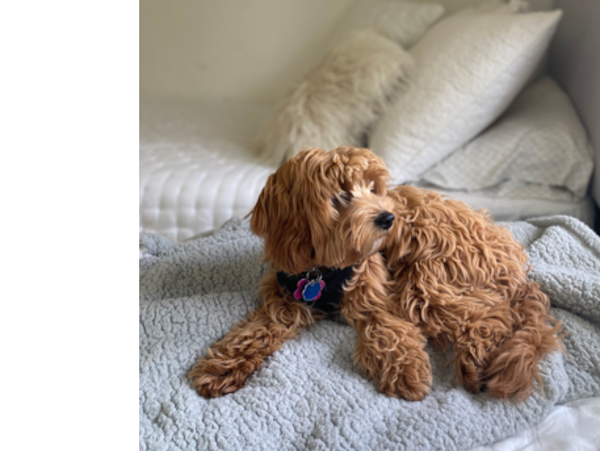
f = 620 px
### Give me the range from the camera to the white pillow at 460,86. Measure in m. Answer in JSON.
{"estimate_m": 1.43}

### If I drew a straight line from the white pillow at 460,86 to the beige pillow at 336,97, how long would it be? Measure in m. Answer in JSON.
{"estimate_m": 0.32}

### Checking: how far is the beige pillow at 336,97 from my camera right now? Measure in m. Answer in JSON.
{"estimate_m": 1.56}

